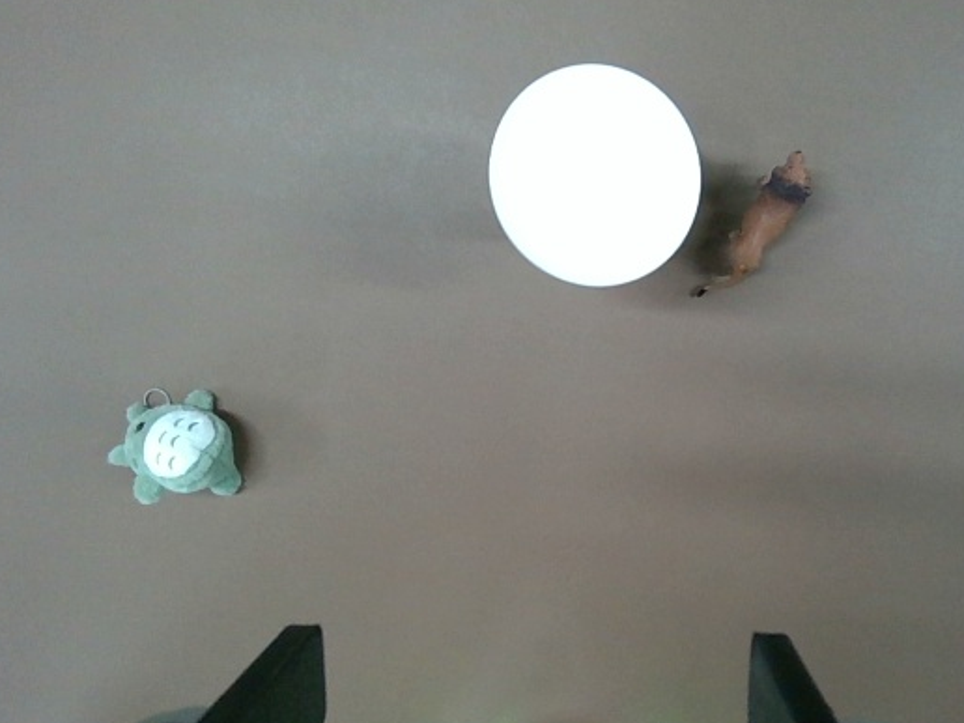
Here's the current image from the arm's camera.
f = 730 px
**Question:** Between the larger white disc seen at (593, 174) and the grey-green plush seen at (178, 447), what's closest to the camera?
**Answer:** The larger white disc

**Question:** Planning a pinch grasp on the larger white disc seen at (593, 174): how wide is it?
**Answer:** ~11.8 centimetres

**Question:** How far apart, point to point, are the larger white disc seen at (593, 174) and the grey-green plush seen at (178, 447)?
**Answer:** ~44.7 centimetres

